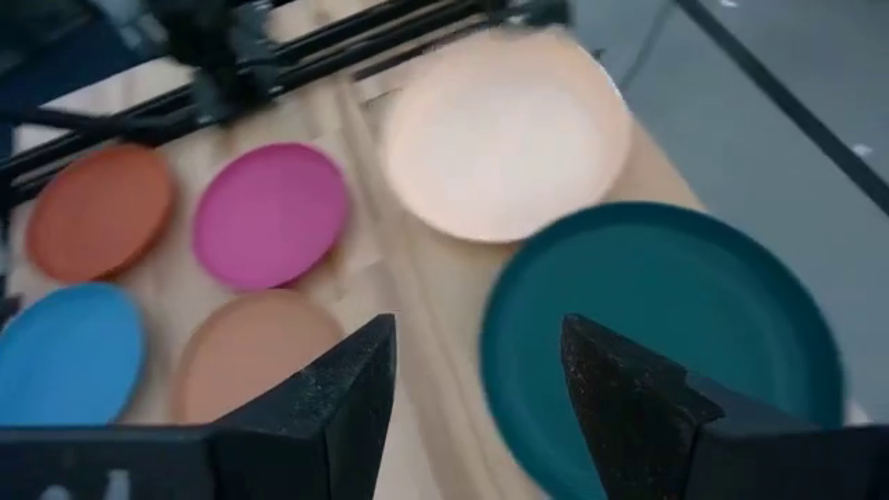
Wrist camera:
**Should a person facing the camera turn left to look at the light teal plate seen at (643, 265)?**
Yes.

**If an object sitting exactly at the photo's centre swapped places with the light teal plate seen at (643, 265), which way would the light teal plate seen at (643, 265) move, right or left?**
Left.

